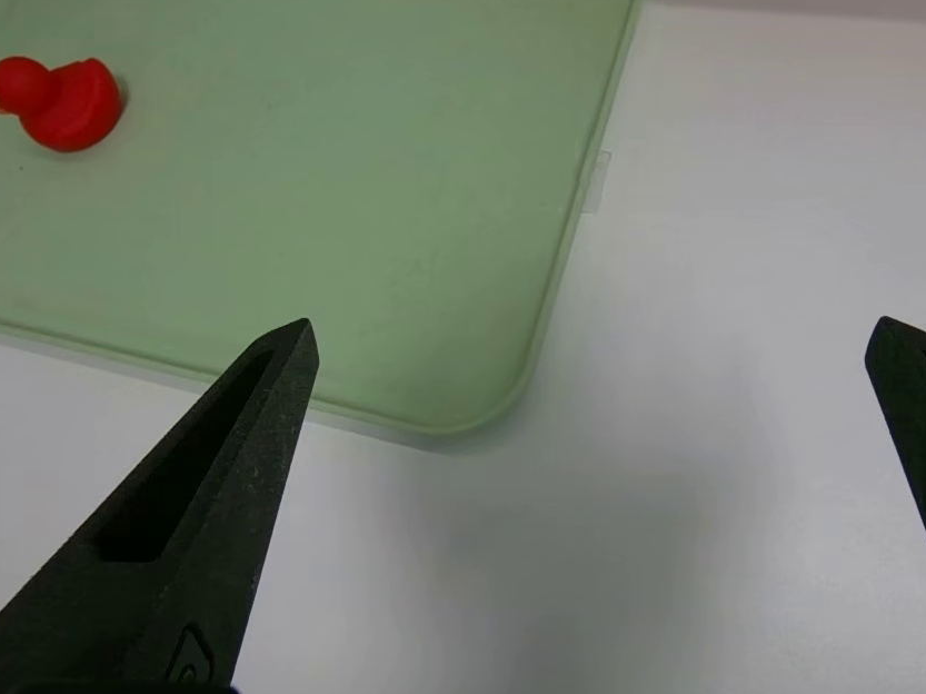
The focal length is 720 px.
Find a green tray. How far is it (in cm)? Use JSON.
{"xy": [365, 189], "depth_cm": 31.8}
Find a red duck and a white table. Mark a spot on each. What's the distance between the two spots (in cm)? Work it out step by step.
Red duck: pixel (56, 102), depth: about 34.1 cm
White table: pixel (809, 247), depth: about 27.4 cm
Offset in the image plane: about 34.2 cm
Depth offset = 34.1 - 27.4 = 6.7 cm
Distance = sqrt(offset in the image plane^2 + depth offset^2) = sqrt(34.2^2 + 6.7^2) = 34.9 cm
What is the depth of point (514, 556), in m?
0.252
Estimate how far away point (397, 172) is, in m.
0.318
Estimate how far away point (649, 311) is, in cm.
27.6
